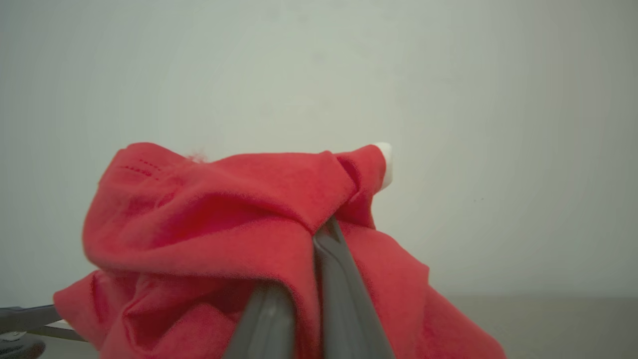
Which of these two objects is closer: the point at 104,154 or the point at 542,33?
the point at 542,33

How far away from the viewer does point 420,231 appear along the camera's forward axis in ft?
2.10

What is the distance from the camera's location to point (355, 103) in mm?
591

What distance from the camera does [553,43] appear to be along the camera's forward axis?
0.53m

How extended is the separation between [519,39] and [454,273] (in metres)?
0.59

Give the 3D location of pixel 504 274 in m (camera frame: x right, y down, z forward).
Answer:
(0.497, 0.204, 0.640)

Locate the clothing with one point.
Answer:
[224,234]

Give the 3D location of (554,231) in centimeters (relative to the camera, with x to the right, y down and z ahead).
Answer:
(60.7, 8.6, 60.6)

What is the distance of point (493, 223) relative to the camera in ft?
2.03

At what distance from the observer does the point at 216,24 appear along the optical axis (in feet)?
1.86

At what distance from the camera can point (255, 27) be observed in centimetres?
56.5

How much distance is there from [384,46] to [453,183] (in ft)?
1.21

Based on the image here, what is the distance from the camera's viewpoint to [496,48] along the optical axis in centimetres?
54.1

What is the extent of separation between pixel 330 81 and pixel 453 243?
51.8cm

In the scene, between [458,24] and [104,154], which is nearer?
[458,24]

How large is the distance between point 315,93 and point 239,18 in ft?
0.81

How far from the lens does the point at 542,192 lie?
591 mm
